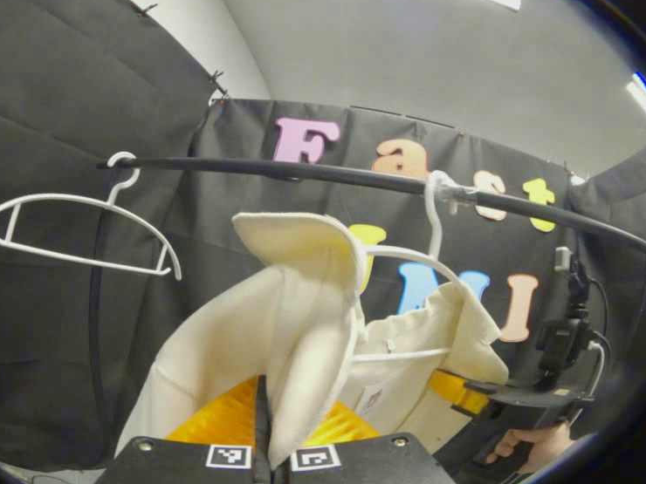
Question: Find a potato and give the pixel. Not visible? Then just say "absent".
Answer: absent

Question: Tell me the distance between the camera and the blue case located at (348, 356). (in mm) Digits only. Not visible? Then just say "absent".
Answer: absent

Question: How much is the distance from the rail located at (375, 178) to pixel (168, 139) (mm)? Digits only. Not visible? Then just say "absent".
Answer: 1190

